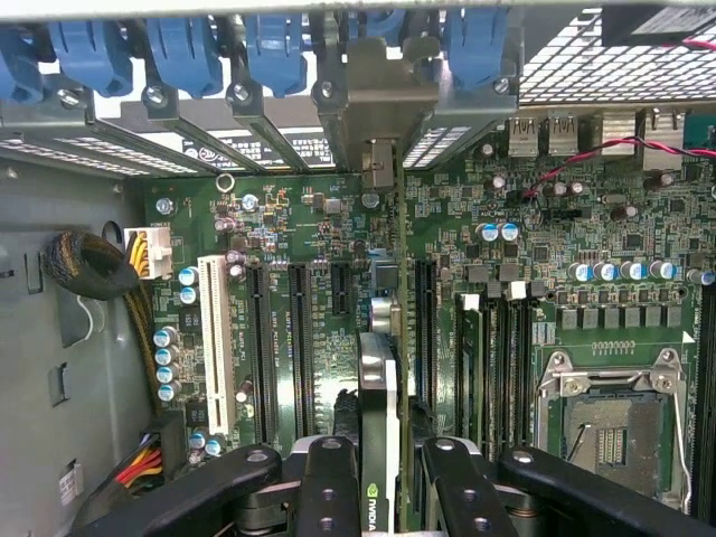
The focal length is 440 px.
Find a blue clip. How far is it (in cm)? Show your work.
Location: (190, 50)
Opposite edges: (155, 63), (214, 47)
Size in pixels = sqrt((214 - 155)^2 + (63 - 47)^2) = 61 px
Physical size ≈ 1.2 cm
Distance = focal length * physical size / size in pixels = 440 * 1.2 / 61 = 8.7 cm
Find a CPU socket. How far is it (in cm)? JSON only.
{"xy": [609, 432], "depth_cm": 22.4}
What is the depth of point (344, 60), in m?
0.101
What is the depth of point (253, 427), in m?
0.224
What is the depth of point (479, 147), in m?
0.207
